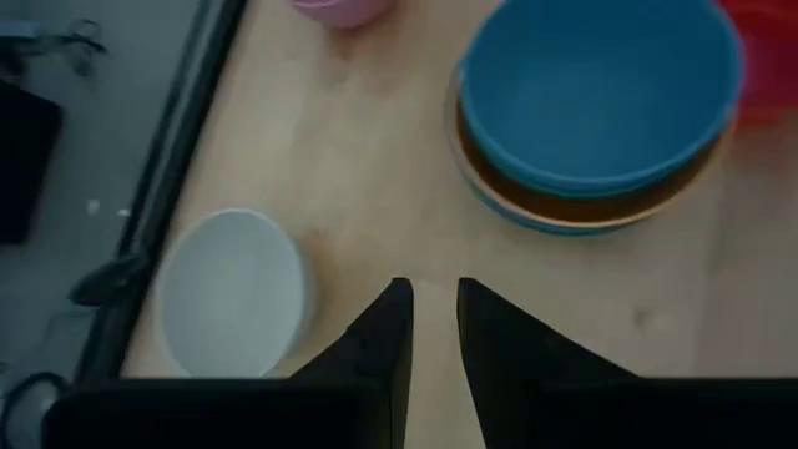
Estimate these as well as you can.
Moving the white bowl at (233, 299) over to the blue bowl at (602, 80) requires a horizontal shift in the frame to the right.
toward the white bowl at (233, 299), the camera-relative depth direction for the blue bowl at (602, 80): farther
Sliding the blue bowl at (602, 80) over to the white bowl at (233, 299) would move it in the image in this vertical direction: down.
